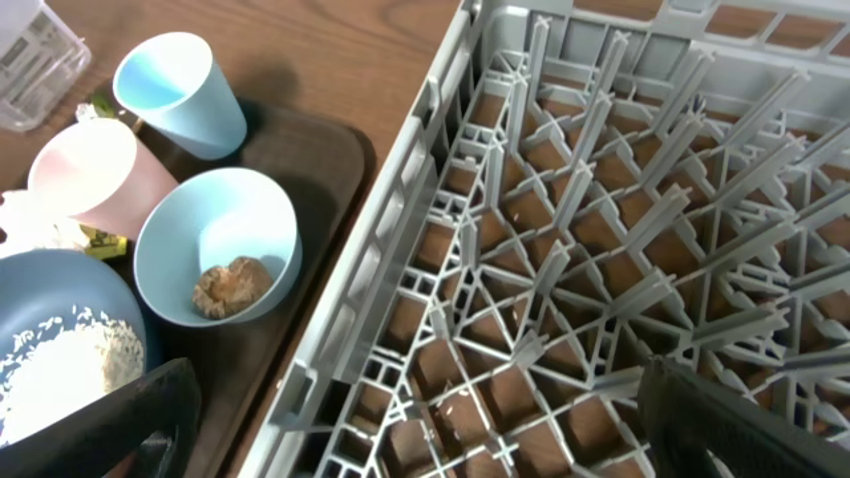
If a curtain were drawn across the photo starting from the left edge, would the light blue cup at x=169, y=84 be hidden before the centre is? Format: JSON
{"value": "yes"}

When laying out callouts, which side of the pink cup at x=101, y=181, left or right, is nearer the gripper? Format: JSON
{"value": "right"}

